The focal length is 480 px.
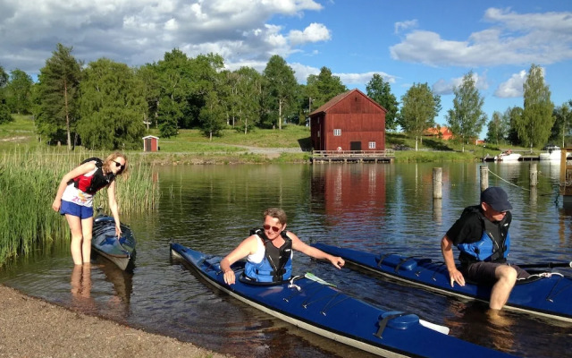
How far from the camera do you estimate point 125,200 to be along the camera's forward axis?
1720 cm

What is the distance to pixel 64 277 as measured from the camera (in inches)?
383

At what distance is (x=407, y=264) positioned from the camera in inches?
360

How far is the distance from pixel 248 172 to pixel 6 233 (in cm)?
3238

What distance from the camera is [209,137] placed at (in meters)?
78.9

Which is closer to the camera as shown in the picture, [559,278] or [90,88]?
[559,278]

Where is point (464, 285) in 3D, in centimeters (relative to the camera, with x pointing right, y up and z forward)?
(286, -171, 764)

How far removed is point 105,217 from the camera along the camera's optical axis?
12.7 m

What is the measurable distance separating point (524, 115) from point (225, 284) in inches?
3241

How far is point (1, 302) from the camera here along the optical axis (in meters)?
7.58

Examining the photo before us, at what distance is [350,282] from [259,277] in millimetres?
2670

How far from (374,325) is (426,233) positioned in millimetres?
9459

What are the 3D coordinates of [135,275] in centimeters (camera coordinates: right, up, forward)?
(-320, -204, 1011)

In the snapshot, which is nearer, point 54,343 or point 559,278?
point 54,343

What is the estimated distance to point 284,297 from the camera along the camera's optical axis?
7070mm

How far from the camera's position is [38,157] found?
13320 millimetres

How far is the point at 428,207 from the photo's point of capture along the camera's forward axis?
20.6m

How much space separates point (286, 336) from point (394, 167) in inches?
1716

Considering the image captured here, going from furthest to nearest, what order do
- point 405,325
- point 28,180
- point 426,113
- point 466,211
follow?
1. point 426,113
2. point 28,180
3. point 466,211
4. point 405,325

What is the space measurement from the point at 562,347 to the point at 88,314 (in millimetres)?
6903

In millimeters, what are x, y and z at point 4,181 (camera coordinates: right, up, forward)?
(-6280, -50, 10633)

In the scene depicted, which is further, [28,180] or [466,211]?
[28,180]

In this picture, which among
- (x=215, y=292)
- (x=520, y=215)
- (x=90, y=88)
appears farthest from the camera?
(x=90, y=88)
